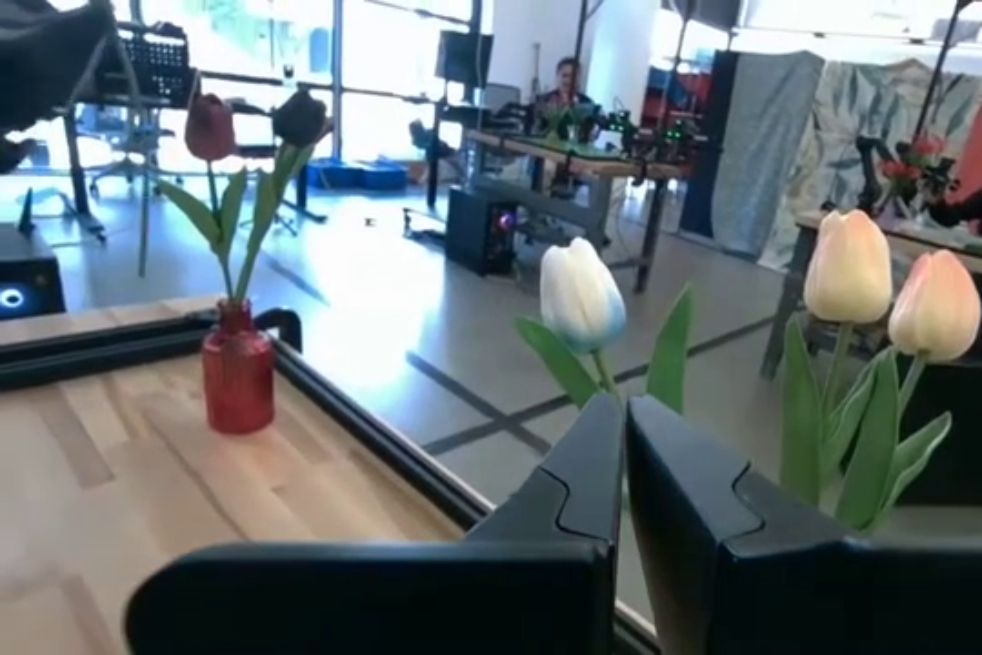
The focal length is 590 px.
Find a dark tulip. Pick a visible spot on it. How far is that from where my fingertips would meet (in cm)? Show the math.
Where the fingertips would meet: at (635, 422), depth ≈ 10.9 cm
Dark tulip: at (300, 124), depth ≈ 46.7 cm
Forward = object depth − fingertip depth = 46.7 − 10.9 = 35.8 cm
Right of the fingertips ≈ -23.1 cm
Down from the fingertips ≈ -17.5 cm
Straight-line distance = √(forward² + right² + down²) = √(35.8² + (-23.1)² + (-17.5)²) = 46.1 cm
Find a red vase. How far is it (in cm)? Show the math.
Pixel: (237, 346)
Opposite edges: (238, 302), (238, 433)
Span in pixels = 433 − 302 = 131 px
True span ≈ 12.7 cm
Depth = focal length × true span ÷ span in pixels = 590 × 12.7 ÷ 131 = 57.2 cm
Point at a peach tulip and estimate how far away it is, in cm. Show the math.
Pixel: (935, 317)
Opposite edges: (924, 353), (956, 258)
Span in pixels = √((956 − 924)² + (353 − 258)²) = 100 px
True span ≈ 4.4 cm
Depth = focal length × true span ÷ span in pixels = 590 × 4.4 ÷ 100 = 26.0 cm
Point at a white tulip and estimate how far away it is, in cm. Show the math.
Pixel: (584, 310)
Opposite edges: (553, 248), (601, 346)
Span in pixels = √((601 − 553)² + (346 − 248)²) = 109 px
True span ≈ 4.3 cm
Depth = focal length × true span ÷ span in pixels = 590 × 4.3 ÷ 109 = 23.3 cm
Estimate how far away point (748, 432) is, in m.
2.40
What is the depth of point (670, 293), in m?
3.96
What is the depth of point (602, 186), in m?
3.33
